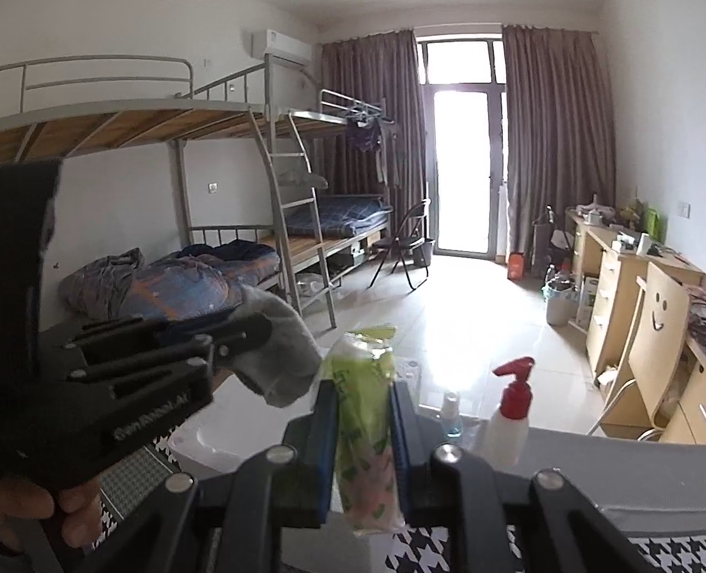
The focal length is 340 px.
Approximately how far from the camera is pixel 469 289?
288.7 centimetres

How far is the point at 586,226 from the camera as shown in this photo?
76.74 inches

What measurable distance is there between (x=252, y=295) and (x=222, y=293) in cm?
139.8

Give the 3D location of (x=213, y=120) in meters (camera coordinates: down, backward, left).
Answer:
(-1.033, -1.772, 0.859)

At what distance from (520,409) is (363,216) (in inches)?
124.98

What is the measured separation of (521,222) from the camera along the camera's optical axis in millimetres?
3151

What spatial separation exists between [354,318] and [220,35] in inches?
113.40

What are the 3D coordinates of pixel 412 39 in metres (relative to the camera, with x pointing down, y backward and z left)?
(-2.808, -3.015, -0.643)

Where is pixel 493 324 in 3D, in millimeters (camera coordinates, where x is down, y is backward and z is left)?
(266, -2276, -1015)

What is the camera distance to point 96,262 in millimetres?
1724

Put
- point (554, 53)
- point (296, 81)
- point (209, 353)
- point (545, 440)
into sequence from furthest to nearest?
point (296, 81), point (554, 53), point (545, 440), point (209, 353)

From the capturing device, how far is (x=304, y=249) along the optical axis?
7.861 ft

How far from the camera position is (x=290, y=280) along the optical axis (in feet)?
6.27

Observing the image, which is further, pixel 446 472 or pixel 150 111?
pixel 150 111

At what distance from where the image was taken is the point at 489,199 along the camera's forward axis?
3.45m

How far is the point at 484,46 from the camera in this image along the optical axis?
2.87 meters

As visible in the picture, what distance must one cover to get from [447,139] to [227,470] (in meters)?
3.88

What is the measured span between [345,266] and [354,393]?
3140mm

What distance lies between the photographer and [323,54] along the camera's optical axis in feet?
11.52

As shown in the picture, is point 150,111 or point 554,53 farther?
point 554,53

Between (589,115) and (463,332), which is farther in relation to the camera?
(589,115)

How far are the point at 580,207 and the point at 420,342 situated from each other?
1.90 meters

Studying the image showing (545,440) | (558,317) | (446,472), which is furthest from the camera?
(558,317)
